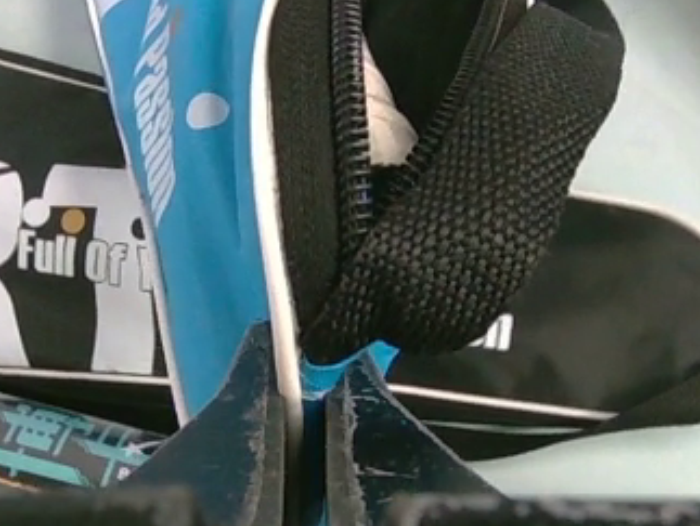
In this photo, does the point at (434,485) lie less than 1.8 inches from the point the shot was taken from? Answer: no
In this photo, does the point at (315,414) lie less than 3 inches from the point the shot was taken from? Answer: no
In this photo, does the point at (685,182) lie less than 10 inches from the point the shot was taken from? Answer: no
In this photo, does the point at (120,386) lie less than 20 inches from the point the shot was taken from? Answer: yes
